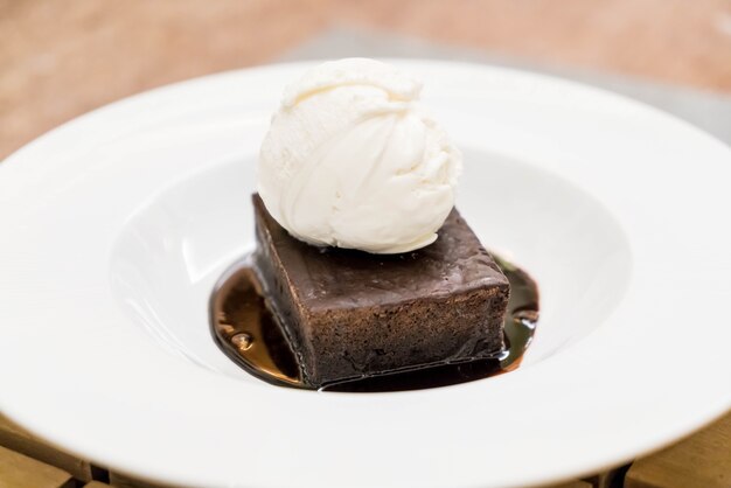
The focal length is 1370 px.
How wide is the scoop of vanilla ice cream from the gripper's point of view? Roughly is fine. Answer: about 6 centimetres
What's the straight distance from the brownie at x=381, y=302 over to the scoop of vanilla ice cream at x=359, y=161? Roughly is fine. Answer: about 4 centimetres
